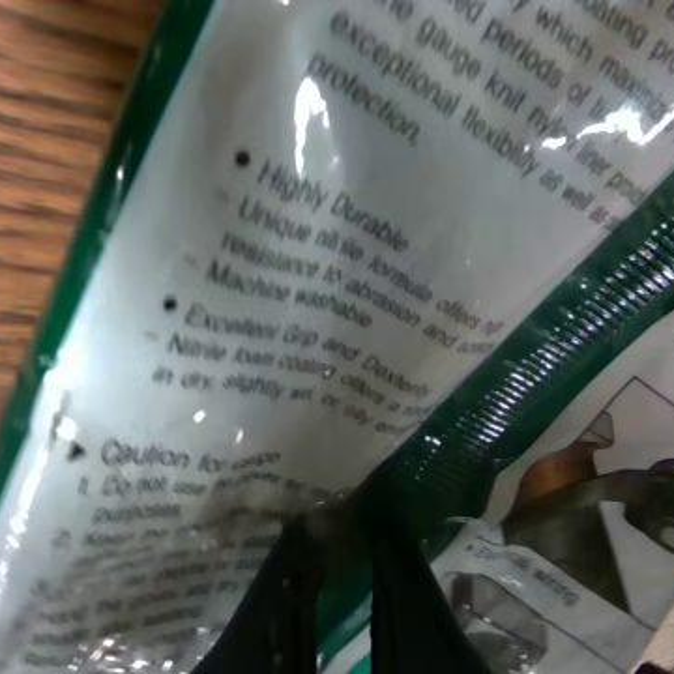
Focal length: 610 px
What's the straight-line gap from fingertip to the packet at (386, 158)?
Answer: Around 60 mm
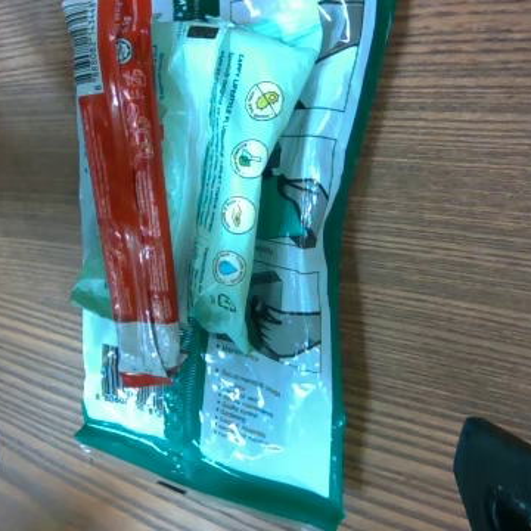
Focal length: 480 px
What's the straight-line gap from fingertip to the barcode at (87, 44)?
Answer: Around 132 mm
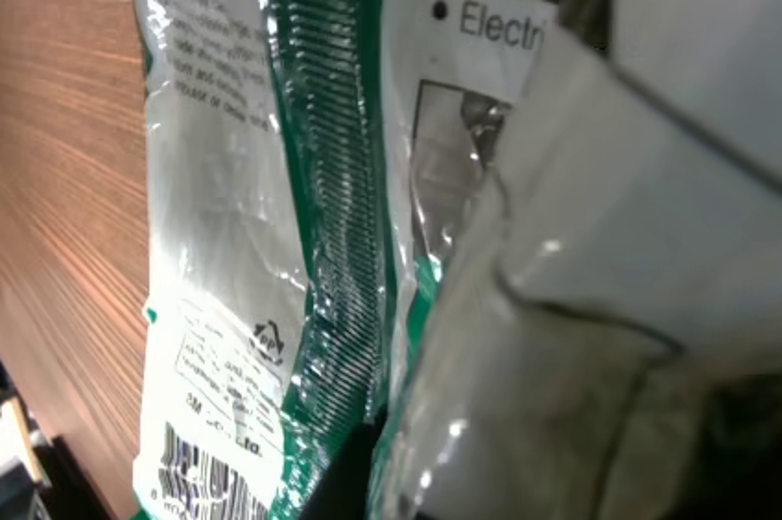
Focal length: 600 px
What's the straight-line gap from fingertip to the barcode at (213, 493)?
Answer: Around 66 mm
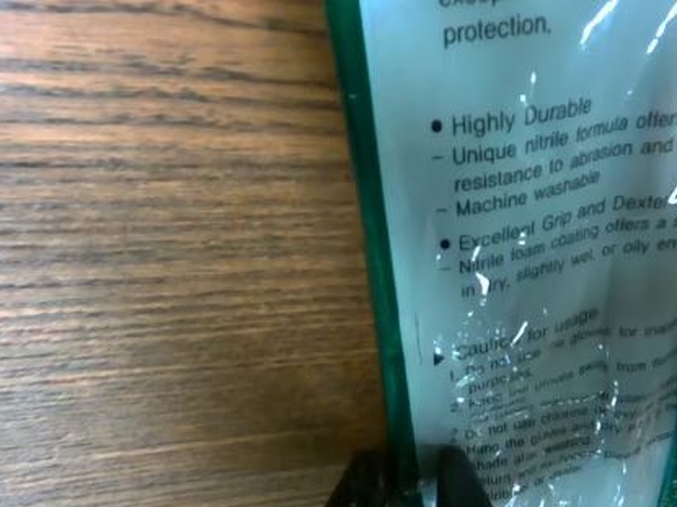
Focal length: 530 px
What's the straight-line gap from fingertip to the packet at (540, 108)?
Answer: Around 66 mm
